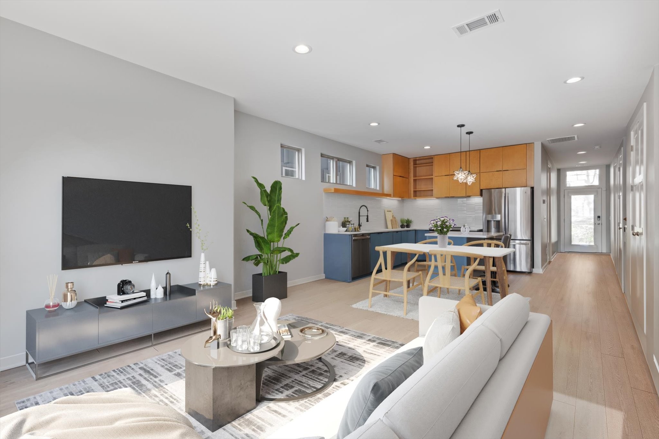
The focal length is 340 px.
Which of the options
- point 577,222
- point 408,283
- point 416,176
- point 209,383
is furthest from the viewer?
point 577,222

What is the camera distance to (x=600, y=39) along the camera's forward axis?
114 inches

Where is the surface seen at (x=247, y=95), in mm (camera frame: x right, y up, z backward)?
(-1021, 1553, -4262)

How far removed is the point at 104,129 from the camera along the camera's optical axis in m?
3.20

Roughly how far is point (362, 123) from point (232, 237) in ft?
9.08

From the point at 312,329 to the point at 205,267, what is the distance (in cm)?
176

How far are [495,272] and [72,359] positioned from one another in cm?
591

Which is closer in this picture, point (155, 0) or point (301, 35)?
point (155, 0)

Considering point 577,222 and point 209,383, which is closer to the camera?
point 209,383

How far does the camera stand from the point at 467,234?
6.39m

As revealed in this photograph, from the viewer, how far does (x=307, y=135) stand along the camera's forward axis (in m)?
6.11

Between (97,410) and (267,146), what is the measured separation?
176 inches

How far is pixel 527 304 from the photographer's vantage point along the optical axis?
76.2 inches

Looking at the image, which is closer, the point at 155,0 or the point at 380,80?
the point at 155,0

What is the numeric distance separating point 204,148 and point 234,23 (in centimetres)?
168

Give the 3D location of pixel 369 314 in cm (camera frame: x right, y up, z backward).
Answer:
(49, -116, -416)

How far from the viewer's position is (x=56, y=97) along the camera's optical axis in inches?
116

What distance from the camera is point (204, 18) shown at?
2.62 m

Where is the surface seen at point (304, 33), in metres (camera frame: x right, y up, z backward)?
(-0.21, 1.55, -2.84)

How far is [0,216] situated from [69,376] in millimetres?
1340

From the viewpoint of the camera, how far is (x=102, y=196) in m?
3.16

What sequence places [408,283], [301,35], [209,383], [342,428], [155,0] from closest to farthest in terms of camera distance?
[342,428] → [209,383] → [155,0] → [301,35] → [408,283]

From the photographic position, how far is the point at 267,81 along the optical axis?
3.83 meters
